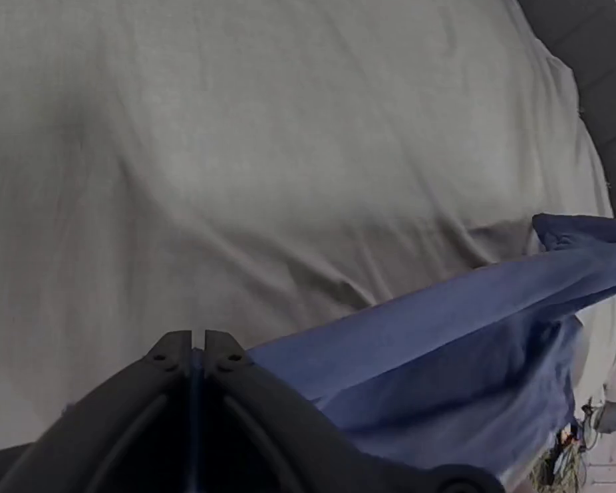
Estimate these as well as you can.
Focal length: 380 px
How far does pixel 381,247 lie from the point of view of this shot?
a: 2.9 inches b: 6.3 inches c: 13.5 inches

c: 13.5 inches

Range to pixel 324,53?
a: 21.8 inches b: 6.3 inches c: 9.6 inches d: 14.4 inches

d: 14.4 inches

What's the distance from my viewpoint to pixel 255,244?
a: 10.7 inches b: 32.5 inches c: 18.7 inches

a: 10.7 inches

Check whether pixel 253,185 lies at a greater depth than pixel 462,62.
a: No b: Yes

a: No

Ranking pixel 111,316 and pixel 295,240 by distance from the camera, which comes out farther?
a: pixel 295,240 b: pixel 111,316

a: pixel 295,240

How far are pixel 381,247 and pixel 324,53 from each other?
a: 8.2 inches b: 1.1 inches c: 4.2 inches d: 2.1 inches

a: 8.2 inches

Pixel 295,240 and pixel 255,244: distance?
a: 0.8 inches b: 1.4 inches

b: 1.4 inches

